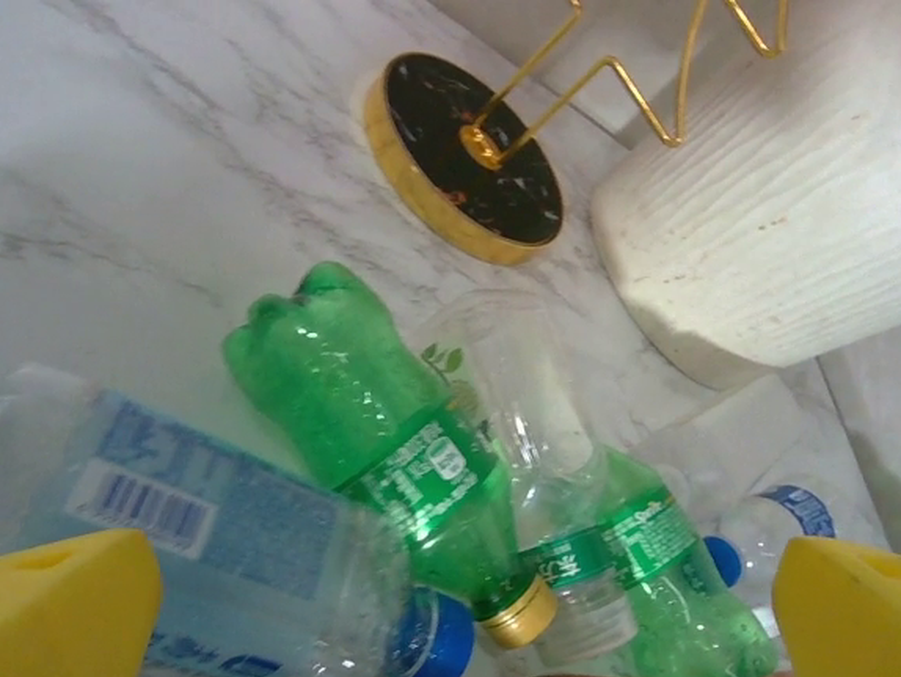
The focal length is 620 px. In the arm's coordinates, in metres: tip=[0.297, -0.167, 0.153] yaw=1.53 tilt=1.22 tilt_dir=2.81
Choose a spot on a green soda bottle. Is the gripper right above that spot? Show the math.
Green soda bottle: at (321, 360)
Where the gripper would land: (233, 649)
Gap right in the image ~ 0.011 m
Gap up in the image ~ 0.098 m
Image right, in the arm's axes = (cos(yaw), sin(yaw)) = (cos(1.53), sin(1.53)) = (0.041, 0.999)
Image up, in the arm's axes = (-sin(yaw), cos(yaw)) = (-0.999, 0.041)
Move = gap right * image right + gap up * image up = 0.011 * (0.041, 0.999) + 0.098 * (-0.999, 0.041) = (-0.097, 0.015) m
Target = tip + move = (0.297, -0.167) + (-0.097, 0.015) = (0.200, -0.152) m
Length of the move = sqrt((-0.097)**2 + 0.015**2) = 0.098 m
Lined up (within 0.02 m)? 0.098 >= 0.02, so no
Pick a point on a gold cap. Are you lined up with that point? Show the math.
Gold cap: at (515, 627)
Where the gripper would land: (233, 649)
Gap right in the image ~ 0.108 m
Gap up in the image ~ 0.022 m
Image right, in the arm's axes = (cos(yaw), sin(yaw)) = (cos(1.53), sin(1.53)) = (0.041, 0.999)
Image up, in the arm's axes = (-sin(yaw), cos(yaw)) = (-0.999, 0.041)
Move = gap right * image right + gap up * image up = 0.108 * (0.041, 0.999) + 0.022 * (-0.999, 0.041) = (-0.018, 0.109) m
Target = tip + move = (0.297, -0.167) + (-0.018, 0.109) = (0.279, -0.058) m
Length of the move = sqrt((-0.018)**2 + 0.109**2) = 0.110 m
Lined up (within 0.02 m)? 0.110 >= 0.02, so no
